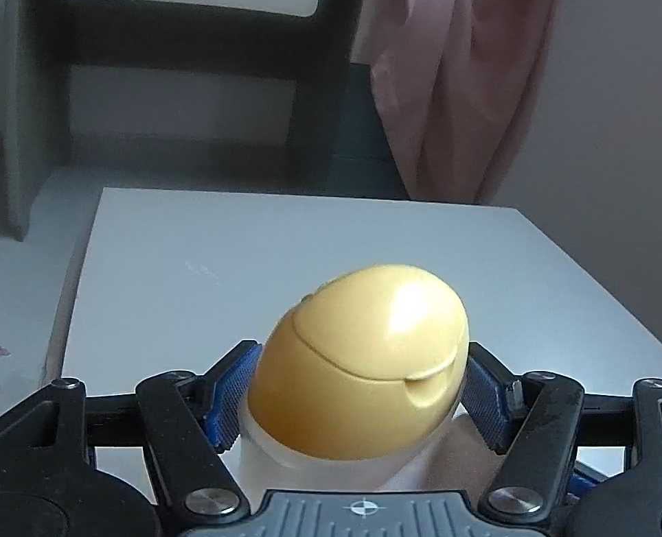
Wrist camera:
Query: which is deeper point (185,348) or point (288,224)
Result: Point (288,224) lies farther out.
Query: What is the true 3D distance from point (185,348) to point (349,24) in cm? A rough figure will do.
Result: Somewhere around 96 centimeters.
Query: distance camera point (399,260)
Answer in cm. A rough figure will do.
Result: About 42 centimeters.
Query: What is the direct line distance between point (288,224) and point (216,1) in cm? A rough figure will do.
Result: About 72 centimeters, straight-line.
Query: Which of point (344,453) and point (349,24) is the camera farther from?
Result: Point (349,24), by depth.
